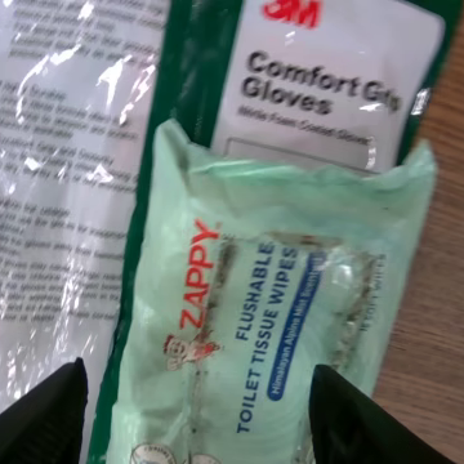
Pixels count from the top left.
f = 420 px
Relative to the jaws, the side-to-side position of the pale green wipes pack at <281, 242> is 0.8 inches right.
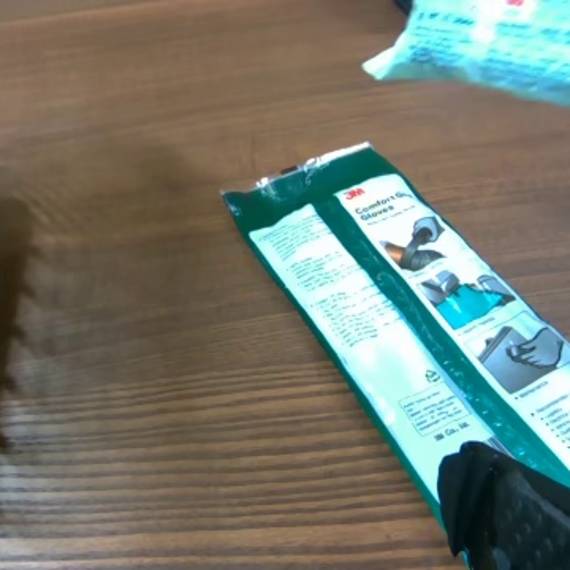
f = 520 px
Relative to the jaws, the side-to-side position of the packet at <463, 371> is 5.8 inches right.
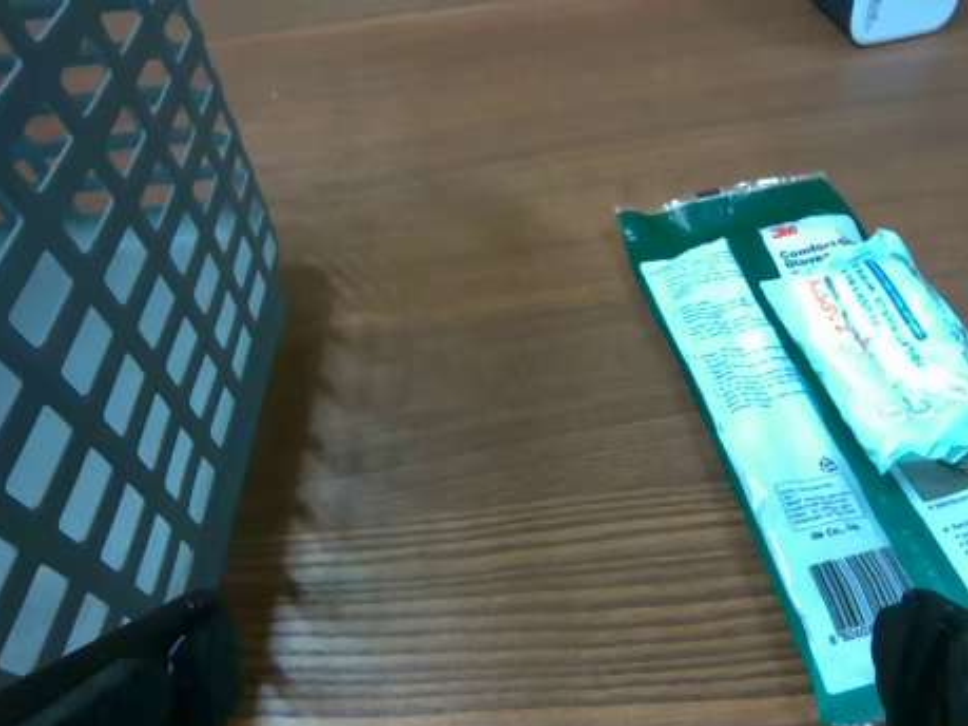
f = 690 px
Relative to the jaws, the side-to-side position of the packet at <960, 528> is 6.5 inches right.
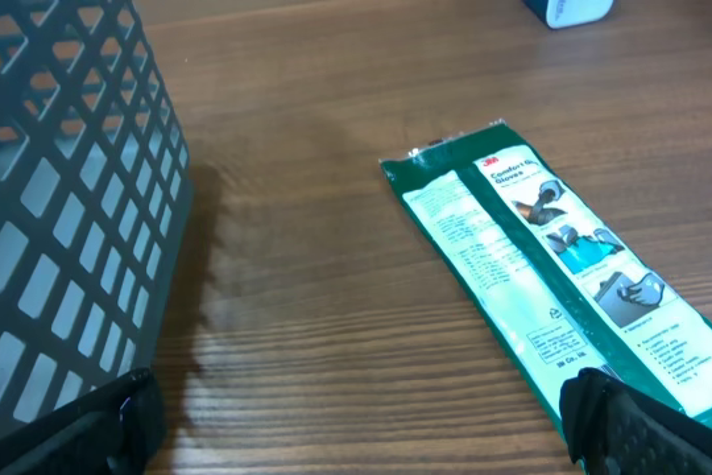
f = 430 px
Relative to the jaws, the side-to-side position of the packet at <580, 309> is 5.8 inches right.
